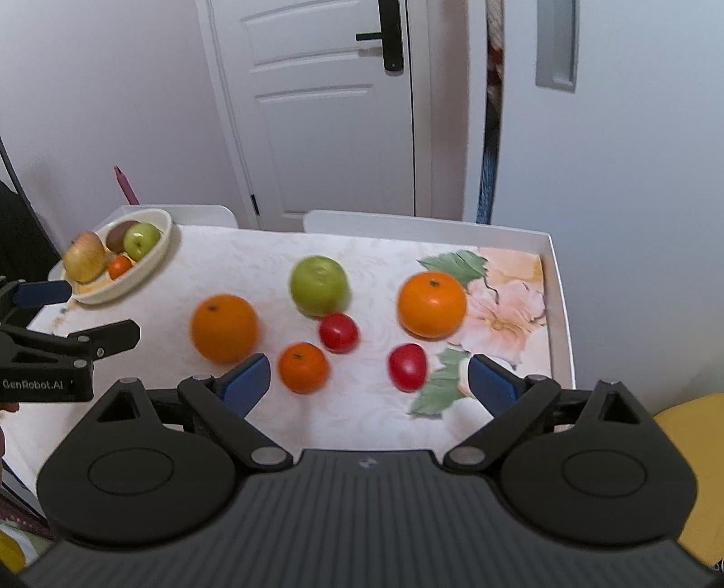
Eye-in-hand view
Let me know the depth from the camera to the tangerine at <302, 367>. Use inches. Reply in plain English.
The tangerine at <302, 367> lies at roughly 9 inches from the camera.
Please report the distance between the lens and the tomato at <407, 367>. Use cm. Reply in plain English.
Along the camera's viewing axis, the tomato at <407, 367> is 23 centimeters out.
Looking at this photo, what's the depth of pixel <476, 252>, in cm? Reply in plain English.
Seen from the camera, pixel <476, 252> lies at a depth of 34 centimeters.
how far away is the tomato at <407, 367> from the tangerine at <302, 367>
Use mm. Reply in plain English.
The direct distance between the tangerine at <302, 367> and the tomato at <407, 367> works out to 75 millimeters.
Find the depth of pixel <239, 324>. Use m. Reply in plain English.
Pixel <239, 324> lies at roughly 0.25 meters from the camera.
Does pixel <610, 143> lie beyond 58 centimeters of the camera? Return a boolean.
False
